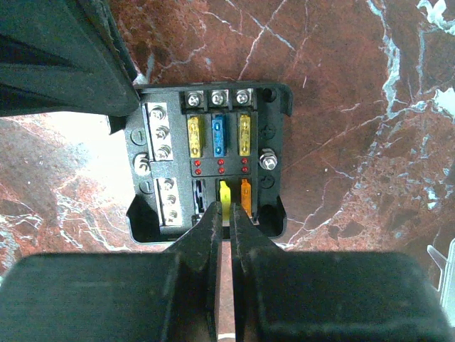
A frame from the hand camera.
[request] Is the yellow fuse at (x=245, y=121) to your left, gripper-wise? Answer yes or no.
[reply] no
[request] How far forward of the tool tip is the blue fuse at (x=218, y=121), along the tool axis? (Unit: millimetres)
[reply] 26 millimetres or so.
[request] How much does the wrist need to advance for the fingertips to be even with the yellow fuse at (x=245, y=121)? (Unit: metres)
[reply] About 0.028 metres along the axis.
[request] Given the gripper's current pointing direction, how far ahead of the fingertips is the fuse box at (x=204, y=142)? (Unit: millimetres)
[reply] Estimated 23 millimetres.
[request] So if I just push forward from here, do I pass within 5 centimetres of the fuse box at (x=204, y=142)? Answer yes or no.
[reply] yes
